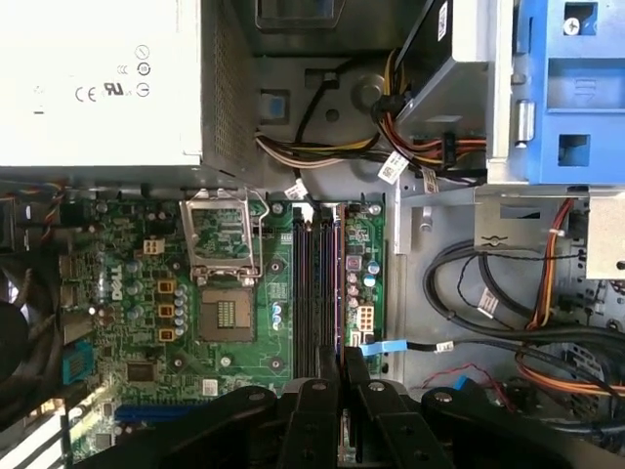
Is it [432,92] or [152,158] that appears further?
[432,92]

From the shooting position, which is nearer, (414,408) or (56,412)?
(414,408)

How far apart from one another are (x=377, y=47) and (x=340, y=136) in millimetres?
65

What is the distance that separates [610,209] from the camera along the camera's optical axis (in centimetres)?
14.0

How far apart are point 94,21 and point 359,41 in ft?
0.54

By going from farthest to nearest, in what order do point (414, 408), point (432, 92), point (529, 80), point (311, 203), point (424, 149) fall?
point (311, 203), point (424, 149), point (432, 92), point (529, 80), point (414, 408)

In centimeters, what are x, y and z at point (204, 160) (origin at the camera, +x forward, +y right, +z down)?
(14.7, -4.1, -3.0)

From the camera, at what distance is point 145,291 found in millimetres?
291

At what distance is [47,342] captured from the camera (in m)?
0.23

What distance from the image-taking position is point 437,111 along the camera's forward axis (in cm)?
20.7

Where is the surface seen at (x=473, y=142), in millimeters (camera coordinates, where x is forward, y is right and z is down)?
(265, 110, -67)

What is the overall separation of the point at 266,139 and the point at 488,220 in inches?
6.24

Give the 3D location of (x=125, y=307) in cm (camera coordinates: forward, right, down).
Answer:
(29.2, -14.3, 5.2)

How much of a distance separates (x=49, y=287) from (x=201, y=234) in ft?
0.33

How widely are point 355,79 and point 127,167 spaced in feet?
0.64

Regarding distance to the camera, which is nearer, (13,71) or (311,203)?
(13,71)

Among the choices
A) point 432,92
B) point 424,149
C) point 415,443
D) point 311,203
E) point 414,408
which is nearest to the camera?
point 415,443

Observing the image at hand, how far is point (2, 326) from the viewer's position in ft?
0.65

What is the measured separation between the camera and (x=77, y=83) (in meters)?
0.14

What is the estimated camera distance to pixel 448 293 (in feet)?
0.99

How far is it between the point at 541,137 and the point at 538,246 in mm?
136

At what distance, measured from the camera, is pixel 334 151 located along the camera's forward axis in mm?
284

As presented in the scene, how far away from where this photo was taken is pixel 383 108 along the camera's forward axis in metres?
0.23
